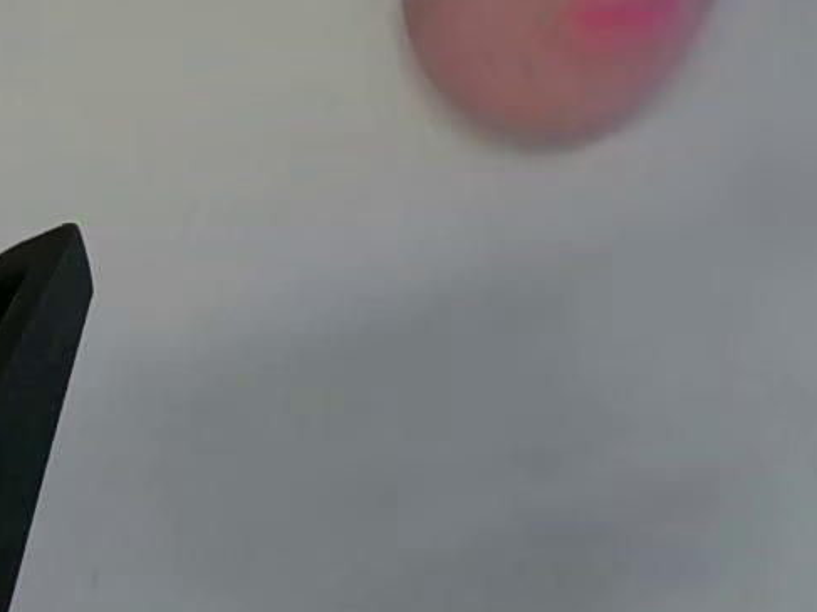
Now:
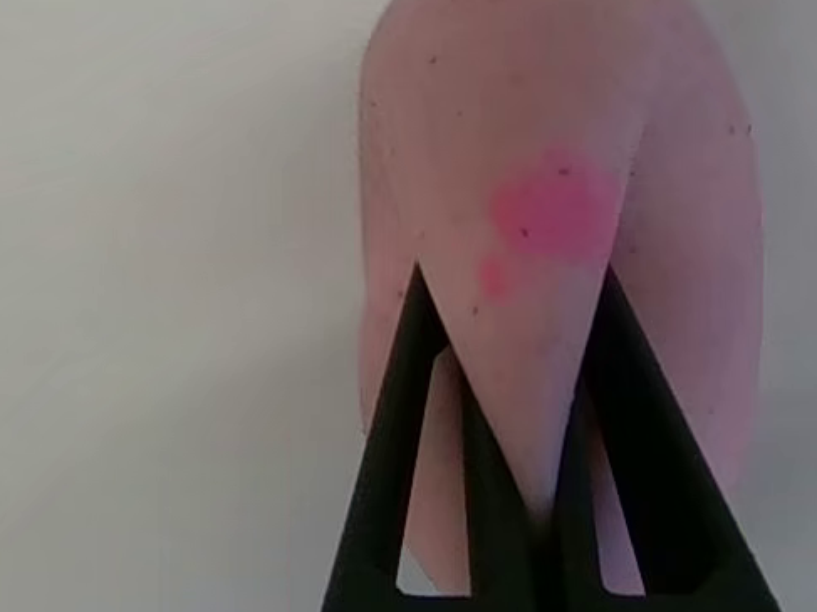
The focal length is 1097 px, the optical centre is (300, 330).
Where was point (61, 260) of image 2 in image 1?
[30, 10]
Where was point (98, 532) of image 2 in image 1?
[16, 205]
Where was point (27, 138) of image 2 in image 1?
out of view
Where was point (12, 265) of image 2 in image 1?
out of view
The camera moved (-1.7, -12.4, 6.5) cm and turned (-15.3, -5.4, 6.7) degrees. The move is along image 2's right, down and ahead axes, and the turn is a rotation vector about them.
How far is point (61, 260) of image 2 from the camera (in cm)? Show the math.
Match in image 1: (30, 10)
Lens distortion: small
Corrected for the turn = (30, 10) rotated by (15.3, 5.4, -6.7) degrees = (55, -299)
Parallax in y = -299 - 260 = -559 px
Pixels from centre = -299 - 330 = -629 px
Depth = (focal length × move down - pixels from centre × move ahead) / parallax = (1097 × (-12.4) - (-629) × 6.5) / (-559) = (-13602.8 - (-4088.5)) / (-559) = -9514.3 / (-559) = 17.0 cm
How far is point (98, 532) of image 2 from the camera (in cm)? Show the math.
Match in image 1: (16, 205)
Lens distortion: small
Corrected for the turn = (16, 205) rotated by (15.3, 5.4, -6.7) degrees = (79, -71)
Parallax in y = -71 - 532 = -603 px
Pixels from centre = -71 - 330 = -401 px
Depth = (focal length × move down - pixels from centre × move ahead) / parallax = (1097 × (-12.4) - (-401) × 6.5) / (-603) = (-13602.8 - (-2606.5)) / (-603) = -10996.3 / (-603) = 18.2 cm
